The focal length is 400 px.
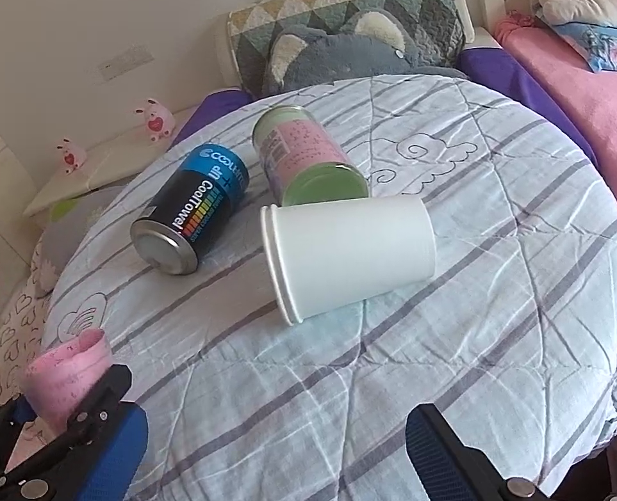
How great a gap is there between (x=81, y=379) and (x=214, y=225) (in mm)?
168

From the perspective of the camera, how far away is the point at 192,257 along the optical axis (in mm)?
302

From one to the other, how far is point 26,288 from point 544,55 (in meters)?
1.941

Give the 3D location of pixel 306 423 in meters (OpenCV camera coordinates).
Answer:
(0.000, 0.091, 0.196)

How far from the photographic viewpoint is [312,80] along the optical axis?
0.959m

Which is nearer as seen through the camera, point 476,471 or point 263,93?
point 476,471

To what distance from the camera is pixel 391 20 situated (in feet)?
2.951

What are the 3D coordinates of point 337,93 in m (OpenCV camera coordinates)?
(0.041, -0.209, 0.496)

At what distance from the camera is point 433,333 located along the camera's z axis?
213 mm

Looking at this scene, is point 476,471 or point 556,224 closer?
point 476,471

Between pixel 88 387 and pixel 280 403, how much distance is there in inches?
4.48

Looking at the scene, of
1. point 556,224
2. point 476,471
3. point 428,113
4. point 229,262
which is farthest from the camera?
point 428,113

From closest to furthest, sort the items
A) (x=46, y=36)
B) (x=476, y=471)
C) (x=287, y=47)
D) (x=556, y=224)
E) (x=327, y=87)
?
(x=476, y=471) < (x=556, y=224) < (x=327, y=87) < (x=287, y=47) < (x=46, y=36)

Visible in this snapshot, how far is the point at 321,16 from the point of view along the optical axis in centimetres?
99.0

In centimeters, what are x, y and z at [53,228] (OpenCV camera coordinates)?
(-91.7, -11.1, 122.5)

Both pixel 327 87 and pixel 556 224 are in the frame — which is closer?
pixel 556 224

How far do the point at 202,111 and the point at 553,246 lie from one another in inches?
40.48

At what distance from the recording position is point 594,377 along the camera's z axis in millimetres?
168

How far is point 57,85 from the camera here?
1397mm

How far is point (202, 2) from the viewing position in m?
1.148

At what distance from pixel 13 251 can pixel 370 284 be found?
82.64 inches

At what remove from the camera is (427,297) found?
0.763ft

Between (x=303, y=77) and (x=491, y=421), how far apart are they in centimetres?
97.1
